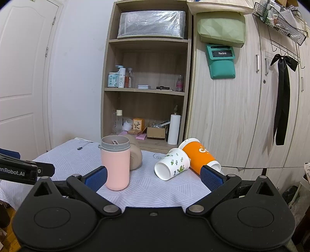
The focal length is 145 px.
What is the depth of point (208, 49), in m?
0.549
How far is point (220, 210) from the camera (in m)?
0.052
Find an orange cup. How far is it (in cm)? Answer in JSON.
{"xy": [200, 155], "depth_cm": 38.4}
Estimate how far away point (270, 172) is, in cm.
69.3
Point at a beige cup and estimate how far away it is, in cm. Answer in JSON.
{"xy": [135, 157], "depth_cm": 37.0}
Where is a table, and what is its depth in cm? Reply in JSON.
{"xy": [77, 159], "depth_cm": 40.1}
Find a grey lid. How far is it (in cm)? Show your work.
Location: (115, 148)
Edge pixels: (100, 143), (129, 143)
Size in pixels = 129 − 100 = 29 px
True size ≈ 5.6 cm
Distance = focal length × true size ÷ size in pixels = 145 × 5.6 ÷ 29 = 28.0 cm
